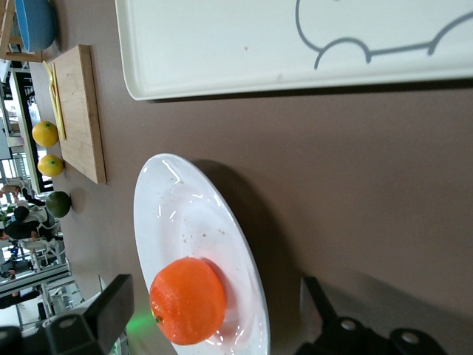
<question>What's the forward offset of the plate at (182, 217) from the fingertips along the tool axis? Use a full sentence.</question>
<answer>Counting only the direction the gripper points, the plate at (182, 217) is ahead of the jaw tips by 13.9 centimetres.</answer>
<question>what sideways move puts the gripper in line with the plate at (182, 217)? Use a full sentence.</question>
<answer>With respect to the gripper tips, the lateral displacement of the plate at (182, 217) is 4.6 centimetres to the left.</answer>
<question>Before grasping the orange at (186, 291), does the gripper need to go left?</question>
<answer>yes</answer>
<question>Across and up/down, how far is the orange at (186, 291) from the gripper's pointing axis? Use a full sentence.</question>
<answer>Move the gripper 3.2 centimetres to the left and 4.3 centimetres down.</answer>
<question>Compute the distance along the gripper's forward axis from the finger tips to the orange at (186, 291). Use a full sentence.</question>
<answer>To be level with the orange at (186, 291), the gripper must still advance 7.1 centimetres.</answer>
